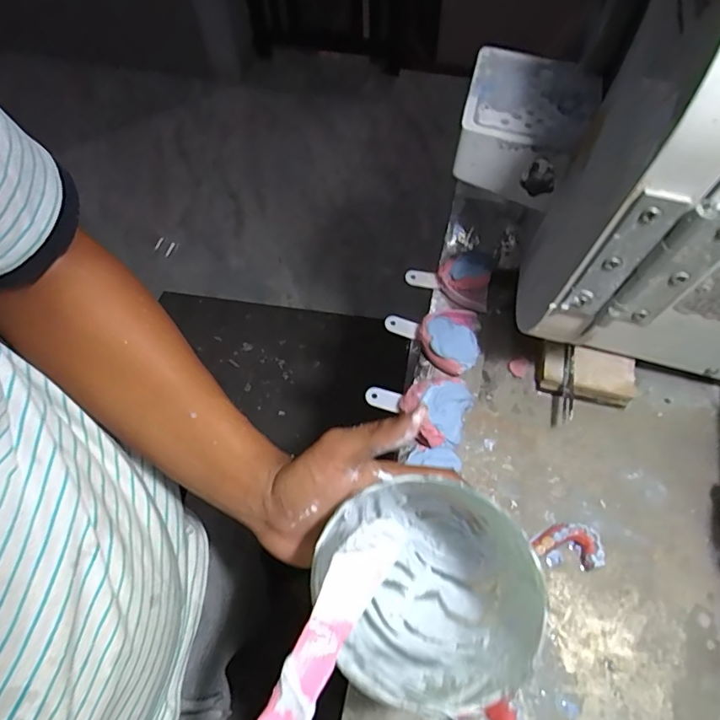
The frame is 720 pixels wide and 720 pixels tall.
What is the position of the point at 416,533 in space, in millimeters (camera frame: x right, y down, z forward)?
(42, 128, 356)

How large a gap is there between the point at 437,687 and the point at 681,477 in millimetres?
310

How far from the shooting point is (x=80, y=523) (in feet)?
0.847

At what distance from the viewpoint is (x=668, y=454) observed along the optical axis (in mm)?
455

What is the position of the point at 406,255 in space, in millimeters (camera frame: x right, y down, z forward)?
(175, -390, 1808)

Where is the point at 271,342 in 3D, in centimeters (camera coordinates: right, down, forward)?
(-27.8, -5.4, 150.6)

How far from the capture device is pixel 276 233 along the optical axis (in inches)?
67.81

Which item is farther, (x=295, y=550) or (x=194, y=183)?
(x=194, y=183)

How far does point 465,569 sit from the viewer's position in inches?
13.49

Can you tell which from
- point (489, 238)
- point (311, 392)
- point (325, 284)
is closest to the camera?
point (489, 238)

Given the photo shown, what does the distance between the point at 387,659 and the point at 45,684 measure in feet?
0.597

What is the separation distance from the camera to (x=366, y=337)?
4.782 feet

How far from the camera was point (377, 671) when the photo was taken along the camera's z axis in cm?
28.6

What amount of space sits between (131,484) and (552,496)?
35.2 cm

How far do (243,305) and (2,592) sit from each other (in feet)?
4.616

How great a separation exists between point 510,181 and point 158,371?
33.7cm

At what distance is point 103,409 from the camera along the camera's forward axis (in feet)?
1.093

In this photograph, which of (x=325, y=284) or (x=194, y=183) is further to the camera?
(x=194, y=183)

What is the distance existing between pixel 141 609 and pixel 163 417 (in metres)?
0.117

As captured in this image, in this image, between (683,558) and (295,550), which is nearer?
(295,550)

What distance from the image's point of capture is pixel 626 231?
0.287 meters

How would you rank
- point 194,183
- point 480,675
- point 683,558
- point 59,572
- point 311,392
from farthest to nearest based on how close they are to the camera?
point 194,183
point 311,392
point 683,558
point 480,675
point 59,572

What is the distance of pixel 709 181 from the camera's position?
248mm
